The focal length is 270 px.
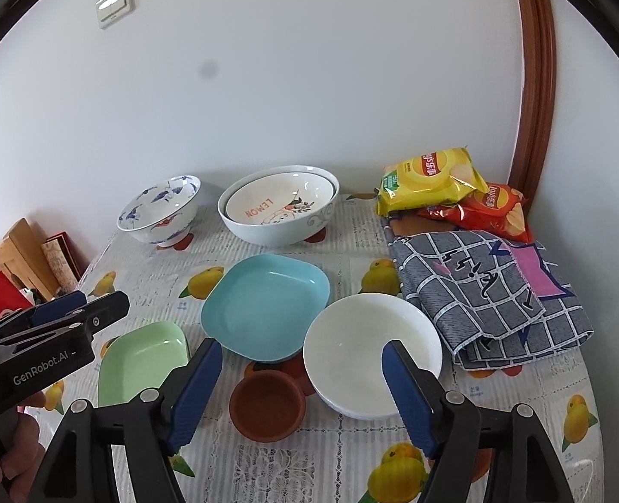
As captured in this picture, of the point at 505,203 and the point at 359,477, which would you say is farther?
the point at 505,203

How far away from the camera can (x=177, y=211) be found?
0.393 meters

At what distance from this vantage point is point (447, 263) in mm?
303

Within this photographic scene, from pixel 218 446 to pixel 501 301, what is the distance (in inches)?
14.16

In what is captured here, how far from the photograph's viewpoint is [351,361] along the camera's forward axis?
251 millimetres

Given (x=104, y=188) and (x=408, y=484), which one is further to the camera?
(x=104, y=188)

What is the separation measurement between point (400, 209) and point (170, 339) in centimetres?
38.7

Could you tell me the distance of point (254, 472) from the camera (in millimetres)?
180

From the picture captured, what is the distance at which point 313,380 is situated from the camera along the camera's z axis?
0.194 meters

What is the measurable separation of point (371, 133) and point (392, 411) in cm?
45.7

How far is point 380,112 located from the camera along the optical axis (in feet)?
1.427

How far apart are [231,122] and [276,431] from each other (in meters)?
0.496

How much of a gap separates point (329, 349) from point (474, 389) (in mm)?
169

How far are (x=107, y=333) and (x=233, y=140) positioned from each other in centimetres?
41.6

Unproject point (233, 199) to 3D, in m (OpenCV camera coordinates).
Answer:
(-0.132, -0.093, 0.445)

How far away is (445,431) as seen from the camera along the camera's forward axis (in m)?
0.058

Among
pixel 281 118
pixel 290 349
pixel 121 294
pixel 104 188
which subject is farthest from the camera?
pixel 104 188

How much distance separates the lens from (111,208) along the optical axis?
1.833ft

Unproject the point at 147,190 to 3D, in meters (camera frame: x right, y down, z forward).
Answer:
(-0.344, -0.137, 0.483)

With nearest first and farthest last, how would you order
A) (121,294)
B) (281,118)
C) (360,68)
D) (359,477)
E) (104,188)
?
(121,294) < (359,477) < (360,68) < (281,118) < (104,188)

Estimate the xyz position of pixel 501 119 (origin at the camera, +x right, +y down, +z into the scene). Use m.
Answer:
(0.406, -0.292, 0.402)

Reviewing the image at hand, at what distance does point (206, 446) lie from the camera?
0.655ft

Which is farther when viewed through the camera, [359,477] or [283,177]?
[283,177]
